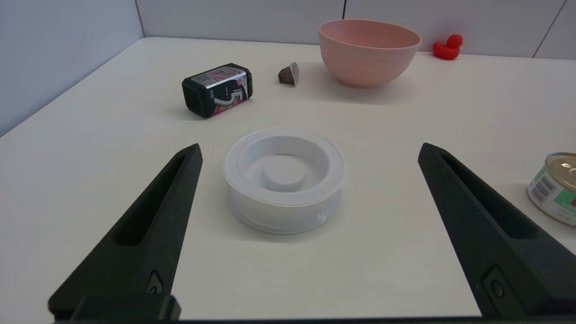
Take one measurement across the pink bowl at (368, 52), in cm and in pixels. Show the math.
True size: about 12.8 cm
Edge pixels: (321, 52), (414, 55)
Size in the image = sqrt((414 - 321)^2 + (55 - 52)^2) = 93 px
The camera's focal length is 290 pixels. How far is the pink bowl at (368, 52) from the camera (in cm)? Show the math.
Depth = focal length * true size / size in the image = 290 * 12.8 / 93 = 39.9 cm
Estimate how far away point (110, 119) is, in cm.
34.9
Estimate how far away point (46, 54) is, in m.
0.365
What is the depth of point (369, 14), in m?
0.557
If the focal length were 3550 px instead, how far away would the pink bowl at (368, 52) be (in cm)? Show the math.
Depth = focal length * true size / size in the image = 3550 * 12.8 / 93 = 488.6 cm
